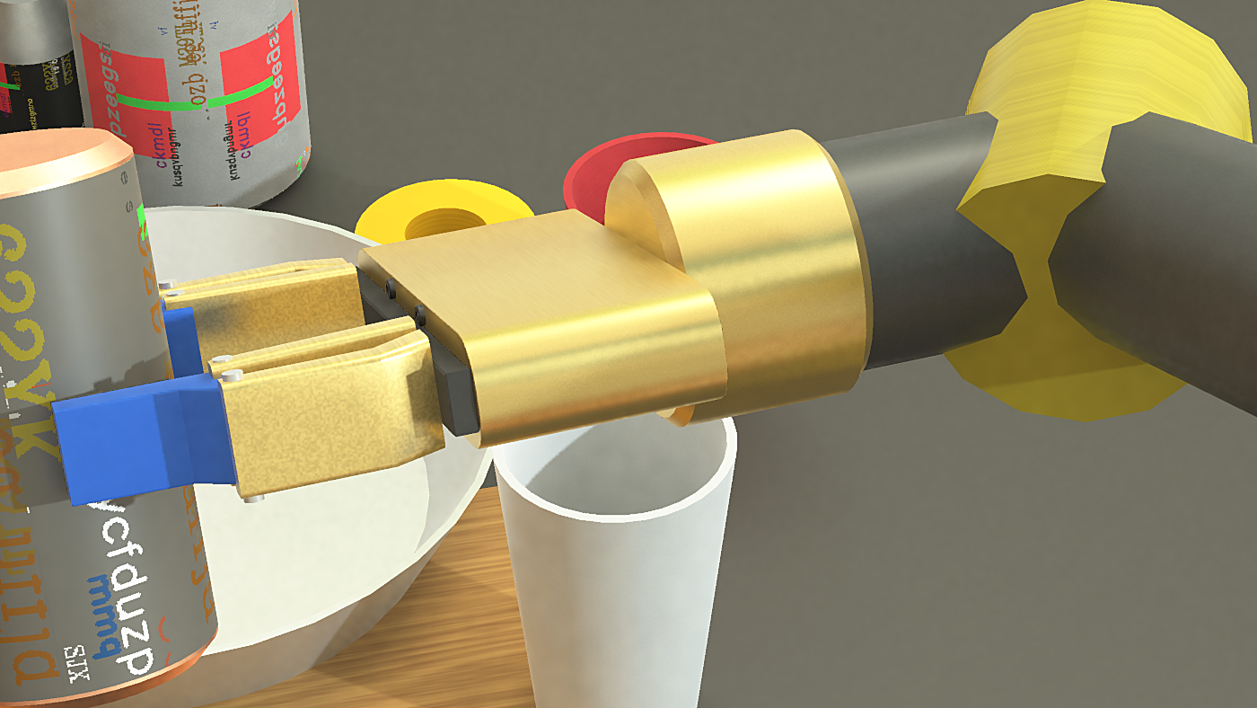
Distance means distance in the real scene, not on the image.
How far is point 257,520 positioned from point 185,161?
18.3 centimetres

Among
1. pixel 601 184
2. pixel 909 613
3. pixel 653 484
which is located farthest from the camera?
pixel 601 184

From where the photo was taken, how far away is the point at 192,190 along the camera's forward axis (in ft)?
3.656

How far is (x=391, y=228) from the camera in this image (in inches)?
43.09

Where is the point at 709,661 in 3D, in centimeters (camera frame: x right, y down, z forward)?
(2.7, 10.1, 93.9)

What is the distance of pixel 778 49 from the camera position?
1.227 m

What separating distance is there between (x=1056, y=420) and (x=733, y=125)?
22.0cm

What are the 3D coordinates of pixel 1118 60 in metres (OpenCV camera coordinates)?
(0.120, -0.072, 0.702)

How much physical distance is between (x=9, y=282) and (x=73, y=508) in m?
0.052

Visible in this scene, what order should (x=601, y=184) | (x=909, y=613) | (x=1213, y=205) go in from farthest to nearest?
1. (x=601, y=184)
2. (x=909, y=613)
3. (x=1213, y=205)

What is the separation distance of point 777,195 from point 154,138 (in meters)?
0.486

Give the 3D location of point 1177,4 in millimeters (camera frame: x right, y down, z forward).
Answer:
(241, -153, 1254)

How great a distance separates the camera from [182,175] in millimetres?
1110

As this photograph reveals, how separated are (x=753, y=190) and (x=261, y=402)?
13.2cm

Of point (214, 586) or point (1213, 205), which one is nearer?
point (1213, 205)

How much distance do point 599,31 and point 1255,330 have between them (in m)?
0.670

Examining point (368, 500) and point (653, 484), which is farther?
point (368, 500)

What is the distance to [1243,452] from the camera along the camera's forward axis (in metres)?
1.020

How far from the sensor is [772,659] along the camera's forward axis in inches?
37.00

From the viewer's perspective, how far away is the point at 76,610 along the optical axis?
63.1 cm

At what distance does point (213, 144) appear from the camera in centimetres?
110.3

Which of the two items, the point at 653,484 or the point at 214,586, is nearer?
the point at 653,484

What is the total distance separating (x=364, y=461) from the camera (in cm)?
61.5
